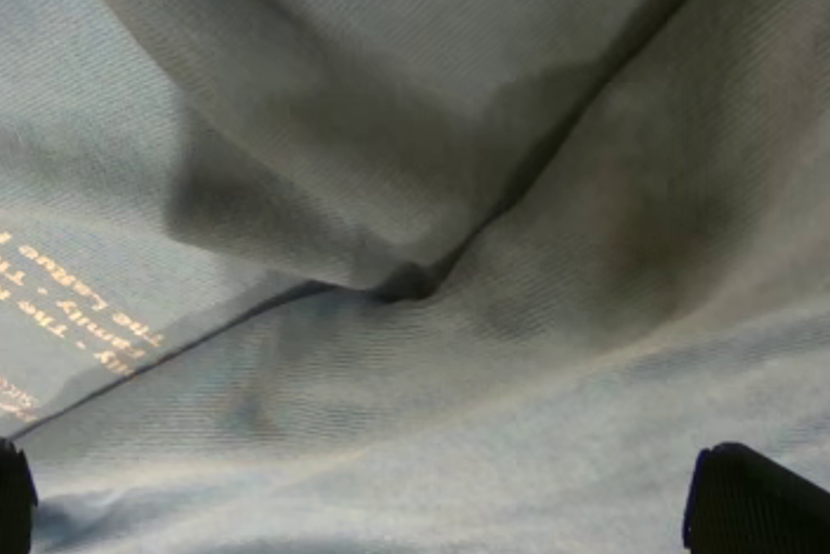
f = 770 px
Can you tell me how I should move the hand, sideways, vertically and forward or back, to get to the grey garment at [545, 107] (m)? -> Right by 0.028 metres, up by 0.037 metres, forward by 0.037 metres
